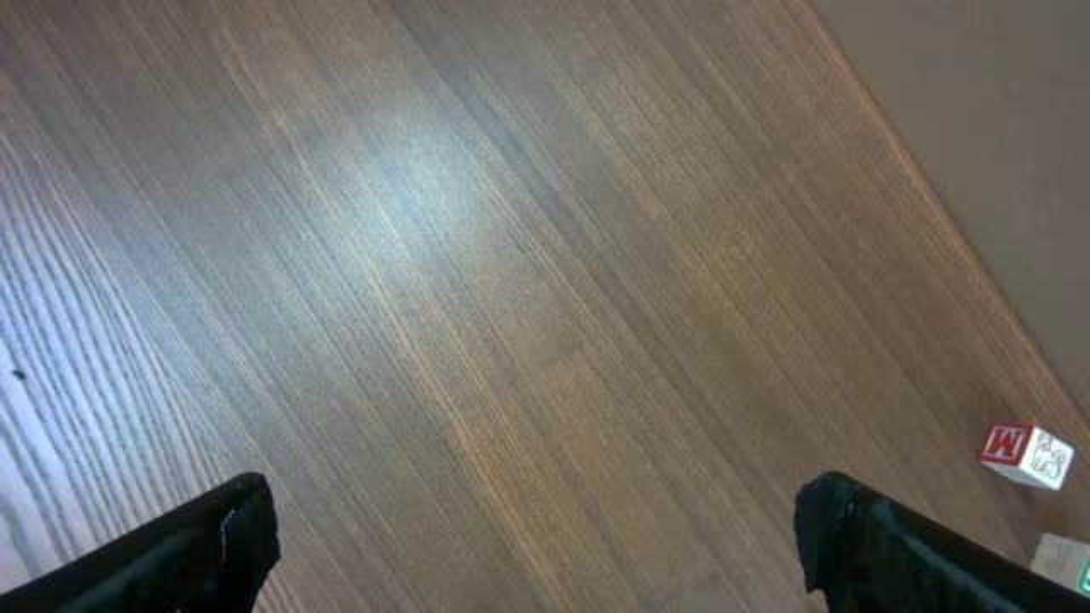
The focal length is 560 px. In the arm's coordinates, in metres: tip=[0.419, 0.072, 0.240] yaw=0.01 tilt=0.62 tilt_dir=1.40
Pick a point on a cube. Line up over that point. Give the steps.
Cube: at (1024, 452)
Where the gripper would land: (491, 423)
Gap right in the picture ≈ 0.337 m
Gap up in the picture ≈ -0.017 m
Picture right, in the arm's axes = (cos(yaw), sin(yaw)) = (cos(0.01), sin(0.01)) = (1.000, 0.010)
Picture up, in the arm's axes = (-sin(yaw), cos(yaw)) = (-0.010, 1.000)
Move = gap right × picture right + gap up × picture up = 0.337 × (1.000, 0.010) + (-0.017) × (-0.010, 1.000) = (0.337, -0.014) m
Goal = tip + move = (0.419, 0.072) + (0.337, -0.014) = (0.756, 0.058) m
Distance to move = √(0.337² + (-0.014)²) = 0.337 m
Lined up already (within 0.02 m)? 0.337 ≥ 0.02, so no
